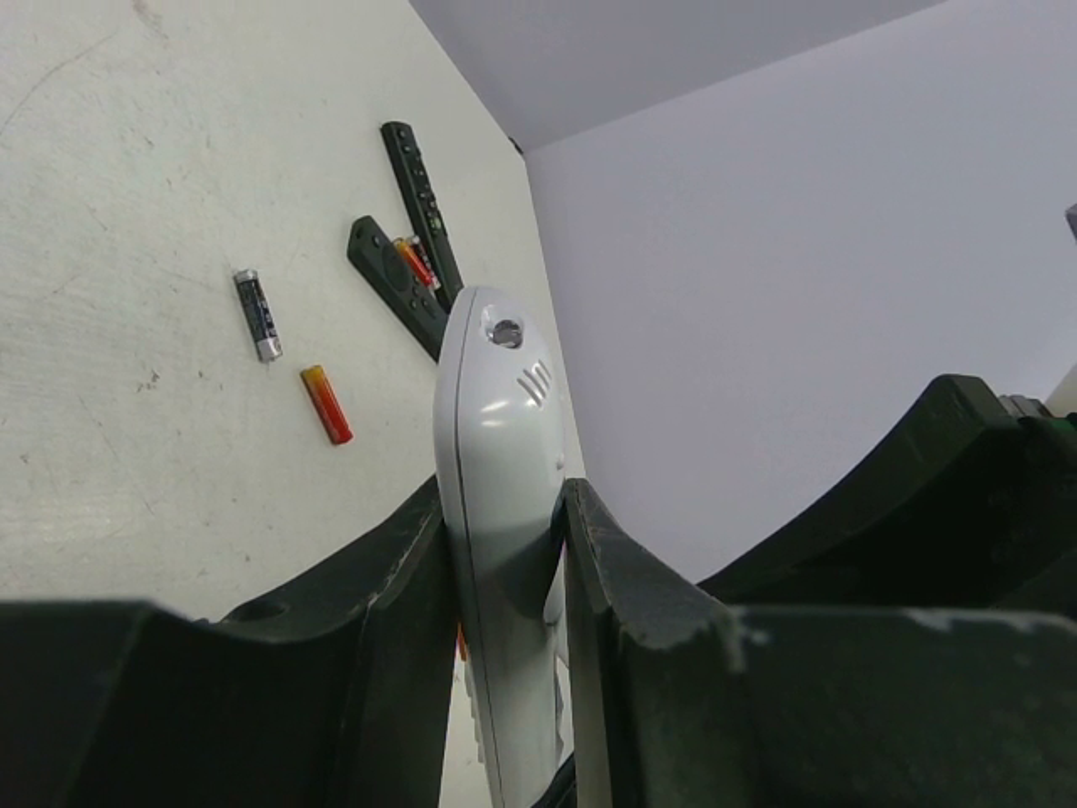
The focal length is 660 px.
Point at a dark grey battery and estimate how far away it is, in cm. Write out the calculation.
Pixel: (259, 320)
Edge pixels: (244, 272), (272, 360)
Size in pixels = √((272 - 244)² + (360 - 272)²) = 92 px
True size ≈ 4.3 cm
Distance = focal length × true size / size in pixels = 660 × 4.3 / 92 = 30.8 cm
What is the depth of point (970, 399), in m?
0.146
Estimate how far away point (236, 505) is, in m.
0.277
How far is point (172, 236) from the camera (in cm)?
27.7
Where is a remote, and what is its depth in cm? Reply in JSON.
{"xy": [372, 253], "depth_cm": 41.7}
